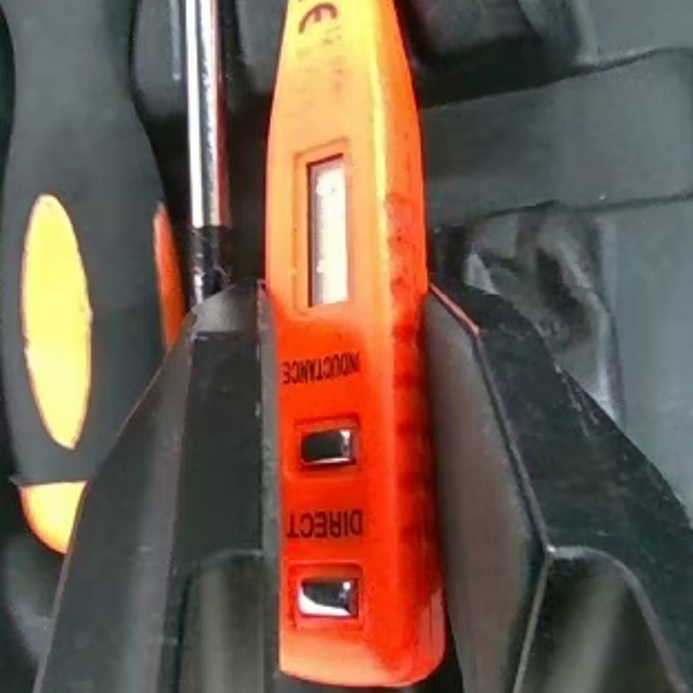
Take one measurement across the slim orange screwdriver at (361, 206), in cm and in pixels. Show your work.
Actual size ≈ 1.8 cm
Edge pixels: (268, 210), (423, 204)
Size in pixels = sqrt((423 - 268)^2 + (210 - 204)^2) = 155 px
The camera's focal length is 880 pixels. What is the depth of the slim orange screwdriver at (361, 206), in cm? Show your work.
Distance from the camera = focal length * actual size / size in pixels = 880 * 1.8 / 155 = 10.2 cm
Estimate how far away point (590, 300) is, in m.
0.103
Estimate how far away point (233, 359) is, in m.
0.084
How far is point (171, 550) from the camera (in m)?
0.062
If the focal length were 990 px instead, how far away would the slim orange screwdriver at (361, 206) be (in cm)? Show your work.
Distance from the camera = focal length * actual size / size in pixels = 990 * 1.8 / 155 = 11.5 cm
